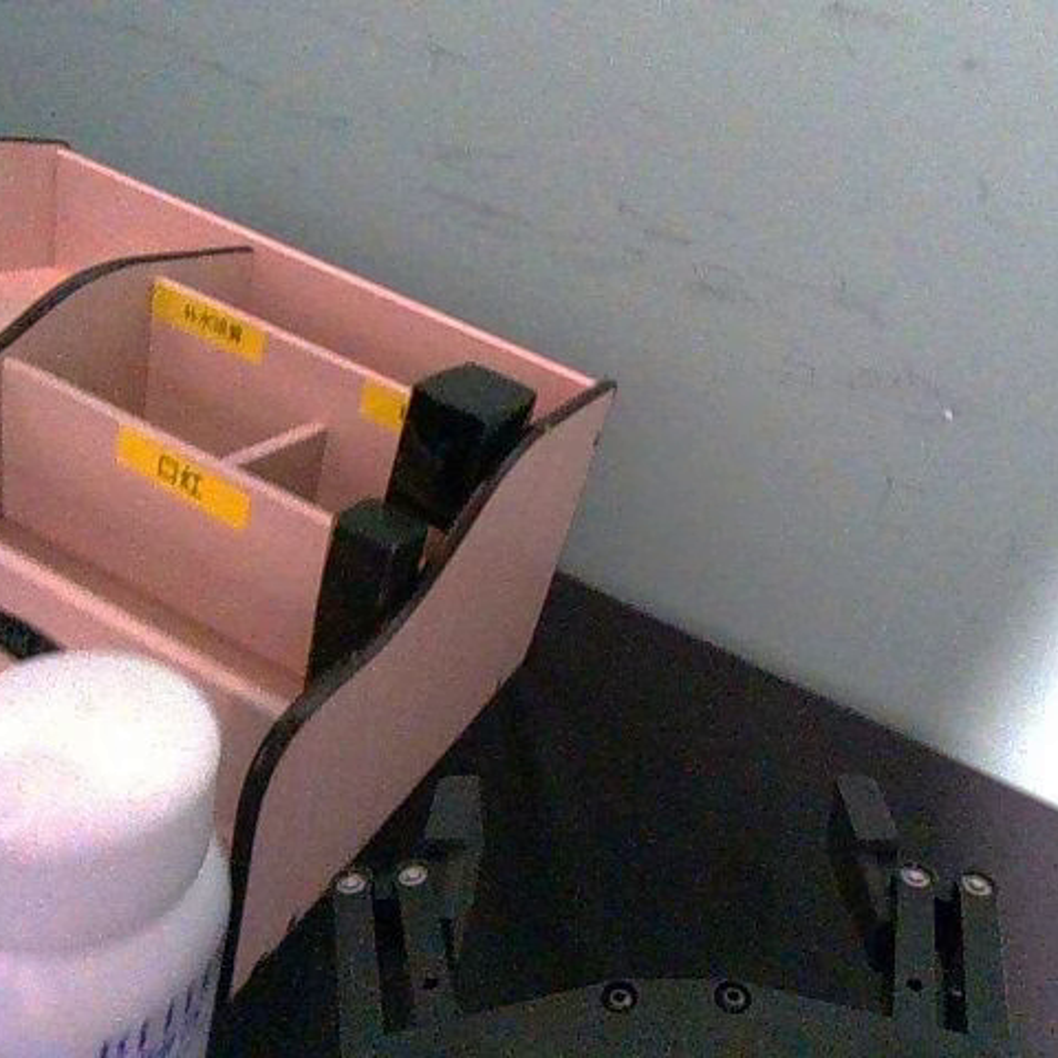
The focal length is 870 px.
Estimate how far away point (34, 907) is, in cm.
10.9
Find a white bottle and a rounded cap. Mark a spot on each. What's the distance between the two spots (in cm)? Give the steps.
White bottle: at (76, 880), depth ~ 10.9 cm
Rounded cap: at (71, 770), depth ~ 11.0 cm
Difference across the image ~ 1.4 cm
Depth difference = 11.0 - 10.9 = 0.1 cm
Total distance = sqrt(difference across the image**2 + depth difference**2) = sqrt(1.4**2 + 0.1**2) = 1.4 cm
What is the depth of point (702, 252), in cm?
40.1
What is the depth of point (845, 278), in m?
0.388
